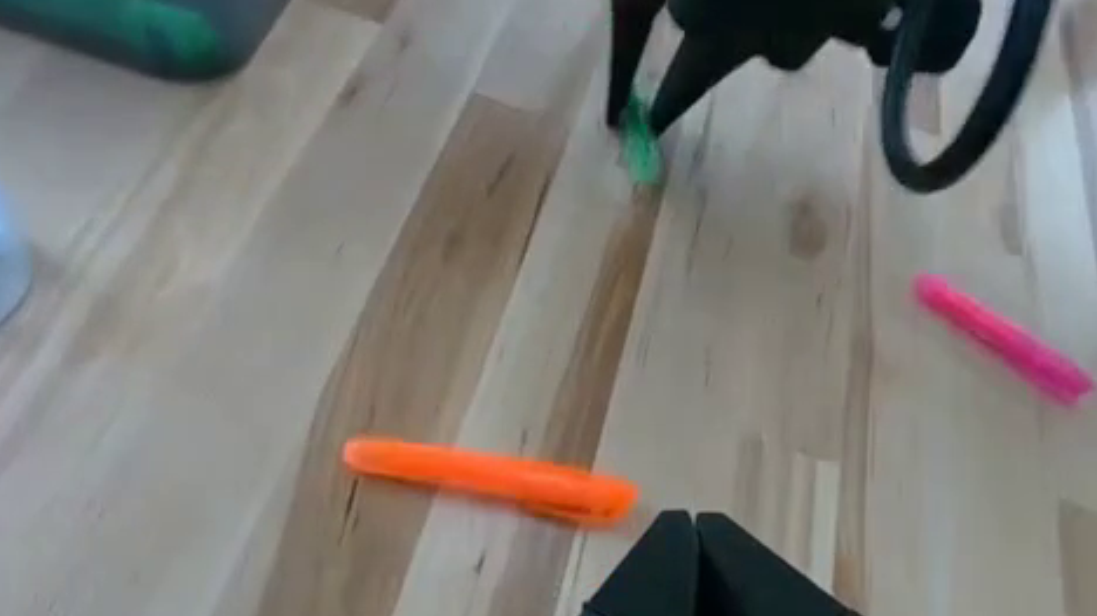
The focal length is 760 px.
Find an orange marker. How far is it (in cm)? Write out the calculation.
Location: (573, 495)
Opposite edges: (347, 444), (629, 507)
Span in the image = √((629 - 347)² + (507 - 444)²) = 289 px
True span ≈ 8.7 cm
Distance from the camera = focal length × true span / span in the image = 760 × 8.7 / 289 = 22.9 cm
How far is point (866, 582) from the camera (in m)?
0.259
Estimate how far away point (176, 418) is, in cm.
21.8
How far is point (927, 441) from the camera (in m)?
0.294
